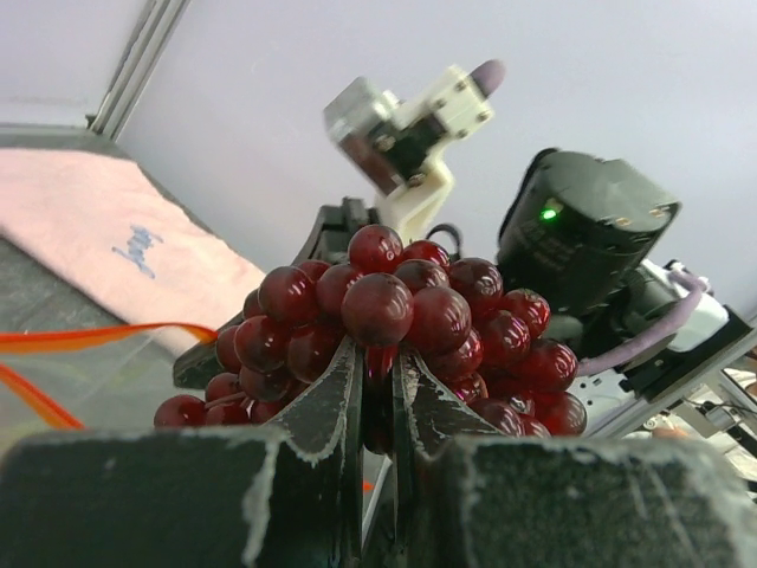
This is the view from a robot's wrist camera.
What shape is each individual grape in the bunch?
Round, like a ball
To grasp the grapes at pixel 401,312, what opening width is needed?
1.9 centimeters
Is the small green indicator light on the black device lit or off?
The small green indicator light is lit.
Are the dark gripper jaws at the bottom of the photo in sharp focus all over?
No, the parts of the jaws nearest the camera are blurry.
